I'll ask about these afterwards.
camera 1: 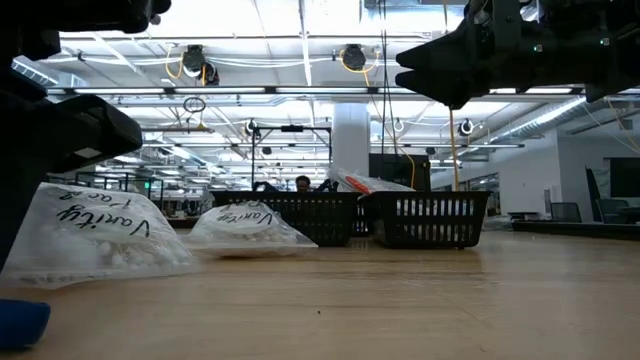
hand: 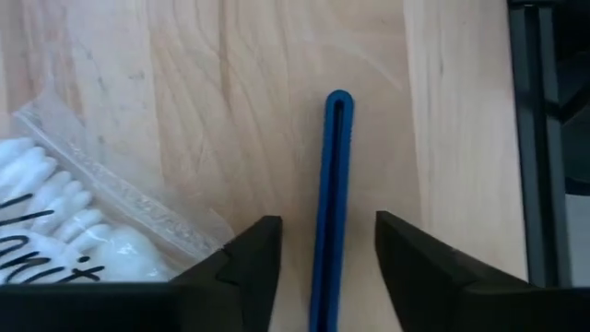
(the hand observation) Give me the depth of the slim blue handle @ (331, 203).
~93 millimeters
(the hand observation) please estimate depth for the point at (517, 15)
~89 millimeters
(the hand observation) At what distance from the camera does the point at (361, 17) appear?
~82 millimeters
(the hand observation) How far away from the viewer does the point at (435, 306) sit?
~66 millimeters
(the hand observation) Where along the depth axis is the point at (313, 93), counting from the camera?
~86 millimeters
